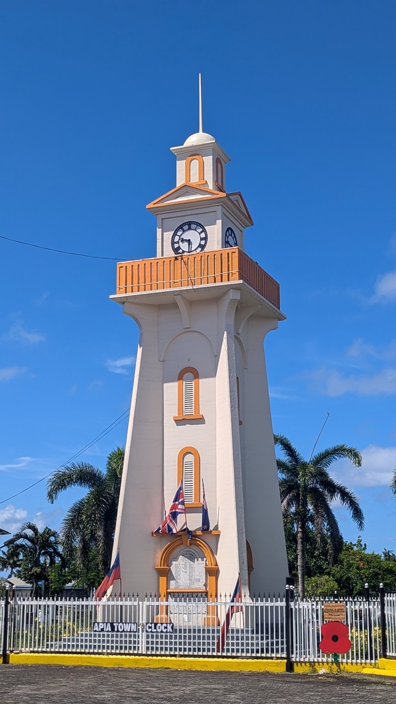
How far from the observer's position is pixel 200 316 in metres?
29.7

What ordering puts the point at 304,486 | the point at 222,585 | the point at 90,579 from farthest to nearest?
the point at 90,579 > the point at 304,486 > the point at 222,585

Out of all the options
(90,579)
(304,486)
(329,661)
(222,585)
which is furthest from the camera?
(90,579)

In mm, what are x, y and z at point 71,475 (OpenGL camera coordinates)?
(-5904, -5780, -39844)

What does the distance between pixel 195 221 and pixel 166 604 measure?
46.3ft

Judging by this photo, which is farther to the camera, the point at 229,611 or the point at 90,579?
the point at 90,579

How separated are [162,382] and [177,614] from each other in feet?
28.8

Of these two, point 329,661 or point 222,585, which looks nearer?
point 329,661

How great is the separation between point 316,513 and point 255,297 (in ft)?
42.4

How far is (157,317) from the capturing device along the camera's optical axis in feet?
99.9

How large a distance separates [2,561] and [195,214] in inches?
1241

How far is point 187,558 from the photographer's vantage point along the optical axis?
27.8m

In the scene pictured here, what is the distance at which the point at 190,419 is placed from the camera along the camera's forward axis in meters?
29.0

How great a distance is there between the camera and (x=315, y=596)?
3875 cm

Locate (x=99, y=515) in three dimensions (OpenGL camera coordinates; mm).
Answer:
(-4443, -7366, -38375)

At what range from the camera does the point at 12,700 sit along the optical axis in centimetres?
1490

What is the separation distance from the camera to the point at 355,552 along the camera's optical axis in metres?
49.0

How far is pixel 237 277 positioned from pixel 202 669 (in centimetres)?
1270

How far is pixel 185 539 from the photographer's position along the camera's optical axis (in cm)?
2762

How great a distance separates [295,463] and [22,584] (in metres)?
32.4

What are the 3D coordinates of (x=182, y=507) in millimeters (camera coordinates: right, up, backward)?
(-497, -5059, -27750)

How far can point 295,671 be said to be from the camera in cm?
2006

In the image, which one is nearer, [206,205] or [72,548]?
[206,205]
